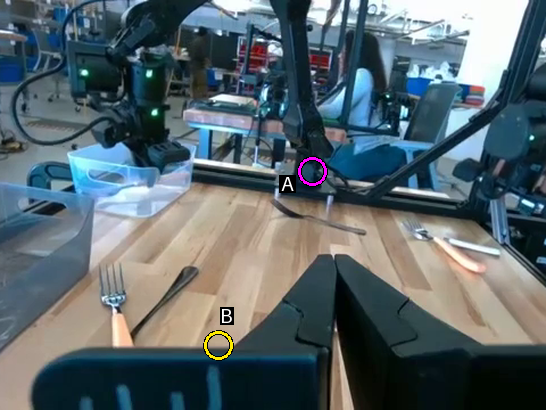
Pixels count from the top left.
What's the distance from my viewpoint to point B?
Around 0.342 m.
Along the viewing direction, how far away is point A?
Around 0.745 m.
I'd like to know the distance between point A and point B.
Around 0.468 m.
